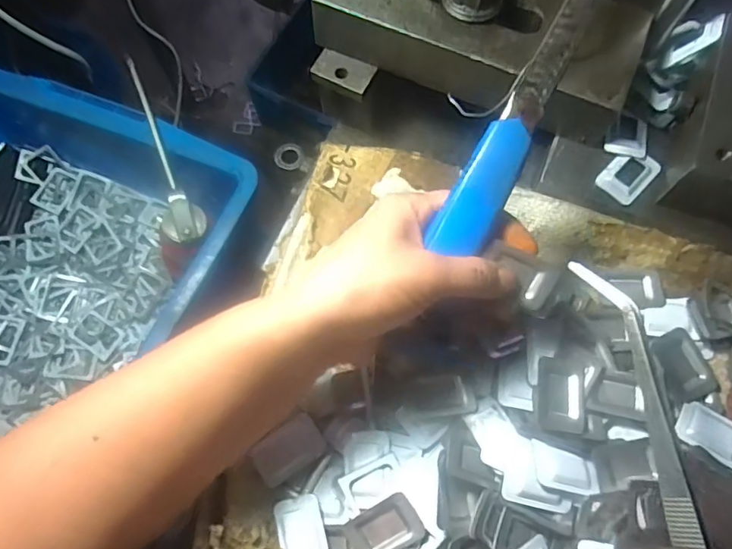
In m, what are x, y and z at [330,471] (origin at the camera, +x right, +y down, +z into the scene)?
(-0.020, 0.112, 0.299)

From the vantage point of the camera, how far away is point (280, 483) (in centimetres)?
29.7

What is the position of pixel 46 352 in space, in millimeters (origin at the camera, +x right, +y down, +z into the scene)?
(-319, 79, 533)

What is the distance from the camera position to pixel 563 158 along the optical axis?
0.339 meters

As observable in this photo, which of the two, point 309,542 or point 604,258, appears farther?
point 604,258

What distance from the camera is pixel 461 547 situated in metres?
0.264

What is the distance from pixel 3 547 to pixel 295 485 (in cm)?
13.5

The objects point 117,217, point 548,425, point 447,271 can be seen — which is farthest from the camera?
point 117,217

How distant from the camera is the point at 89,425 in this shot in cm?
23.3

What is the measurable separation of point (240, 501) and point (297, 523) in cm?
3.4

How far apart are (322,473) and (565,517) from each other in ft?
0.435

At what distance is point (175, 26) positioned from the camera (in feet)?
4.598

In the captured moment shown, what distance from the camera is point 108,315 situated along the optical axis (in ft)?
1.815

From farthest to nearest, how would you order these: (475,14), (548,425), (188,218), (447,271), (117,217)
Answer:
1. (117,217)
2. (188,218)
3. (475,14)
4. (548,425)
5. (447,271)

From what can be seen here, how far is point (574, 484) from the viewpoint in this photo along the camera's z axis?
0.273m

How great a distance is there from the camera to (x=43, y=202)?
587 millimetres

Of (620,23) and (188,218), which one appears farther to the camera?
(188,218)

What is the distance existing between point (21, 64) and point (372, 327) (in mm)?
1052

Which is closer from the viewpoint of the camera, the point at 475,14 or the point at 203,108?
the point at 475,14

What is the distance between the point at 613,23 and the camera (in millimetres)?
325

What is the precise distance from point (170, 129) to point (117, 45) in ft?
3.047

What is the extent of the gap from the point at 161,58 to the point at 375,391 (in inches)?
49.29

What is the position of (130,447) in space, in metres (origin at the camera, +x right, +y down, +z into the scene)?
(-0.102, 0.075, 0.231)
